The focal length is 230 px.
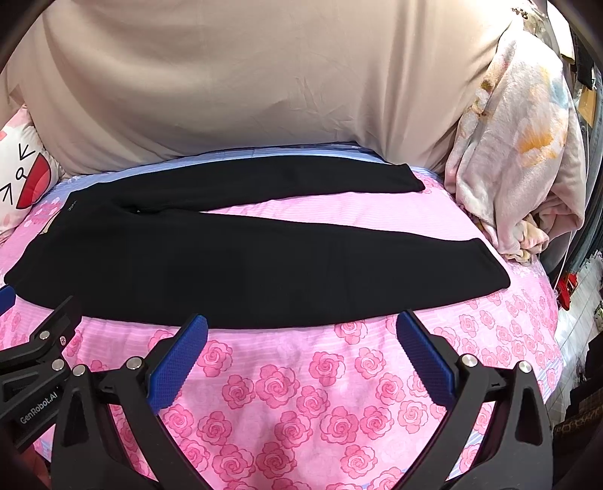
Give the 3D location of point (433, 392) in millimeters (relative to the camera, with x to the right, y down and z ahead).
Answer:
(51, 57, 64)

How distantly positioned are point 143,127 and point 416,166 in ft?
2.32

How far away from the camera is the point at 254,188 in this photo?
1.325ft

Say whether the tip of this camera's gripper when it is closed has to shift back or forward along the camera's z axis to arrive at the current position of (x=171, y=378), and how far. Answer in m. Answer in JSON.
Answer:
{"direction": "back", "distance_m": 0.061}

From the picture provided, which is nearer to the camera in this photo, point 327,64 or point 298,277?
point 298,277

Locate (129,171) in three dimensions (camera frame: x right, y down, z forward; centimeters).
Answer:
(-46.4, -20.2, 48.5)

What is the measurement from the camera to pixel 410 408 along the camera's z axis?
15.6cm

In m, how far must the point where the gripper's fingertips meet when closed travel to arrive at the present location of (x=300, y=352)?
0.10

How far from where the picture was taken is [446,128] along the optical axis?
0.46m

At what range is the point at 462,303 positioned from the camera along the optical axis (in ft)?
0.83

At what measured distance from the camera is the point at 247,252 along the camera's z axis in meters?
0.28

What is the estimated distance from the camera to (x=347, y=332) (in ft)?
0.72

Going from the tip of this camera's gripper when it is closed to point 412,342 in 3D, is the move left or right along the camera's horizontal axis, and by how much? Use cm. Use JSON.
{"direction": "right", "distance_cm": 5.0}

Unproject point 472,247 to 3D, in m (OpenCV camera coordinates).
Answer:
(0.300, 0.003, 0.319)

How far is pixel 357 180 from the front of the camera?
18.06 inches

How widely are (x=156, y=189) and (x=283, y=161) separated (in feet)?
0.89

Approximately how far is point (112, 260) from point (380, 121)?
23.67 inches

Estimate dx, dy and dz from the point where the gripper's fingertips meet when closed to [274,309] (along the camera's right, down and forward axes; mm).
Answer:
(-27, 29, 101)

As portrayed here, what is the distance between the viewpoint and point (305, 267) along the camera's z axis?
27.6cm

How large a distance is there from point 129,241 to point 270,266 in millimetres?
219

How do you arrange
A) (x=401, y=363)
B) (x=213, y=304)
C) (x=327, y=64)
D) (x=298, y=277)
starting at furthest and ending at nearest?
1. (x=327, y=64)
2. (x=298, y=277)
3. (x=213, y=304)
4. (x=401, y=363)

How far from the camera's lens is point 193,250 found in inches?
10.94

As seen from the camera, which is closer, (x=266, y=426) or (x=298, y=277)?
(x=266, y=426)

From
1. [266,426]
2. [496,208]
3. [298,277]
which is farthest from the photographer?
[496,208]

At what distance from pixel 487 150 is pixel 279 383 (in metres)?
0.59

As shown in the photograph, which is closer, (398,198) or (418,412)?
(418,412)

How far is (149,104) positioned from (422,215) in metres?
0.60
